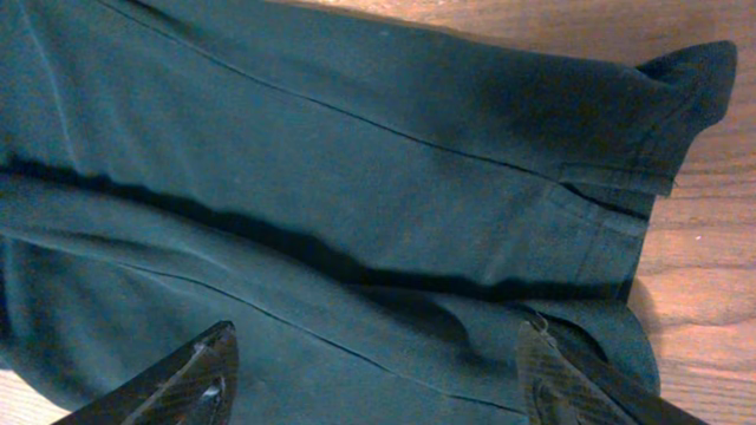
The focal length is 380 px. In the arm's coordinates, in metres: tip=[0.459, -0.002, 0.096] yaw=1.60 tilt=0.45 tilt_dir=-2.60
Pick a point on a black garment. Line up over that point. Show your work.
Black garment: pixel (328, 178)
Spot straight below the gripper: (422, 271)
Error right in the picture: about -0.052 m
Error up in the picture: about 0.048 m
Picture right, in the arm's axes = (cos(yaw), sin(yaw)) = (cos(1.60), sin(1.60)) = (-0.029, 1.000)
Picture up, in the arm's axes = (-sin(yaw), cos(yaw)) = (-1.000, -0.029)
Move = error right * picture right + error up * picture up = -0.052 * (-0.029, 1.000) + 0.048 * (-1.000, -0.029) = (-0.046, -0.053) m
Goal = tip + move = (0.459, -0.002) + (-0.046, -0.053) = (0.413, -0.055) m
Length of the move = sqrt((-0.046)^2 + (-0.053)^2) = 0.070 m
Lined up already (within 0.02 m)? 0.070 >= 0.02, so no
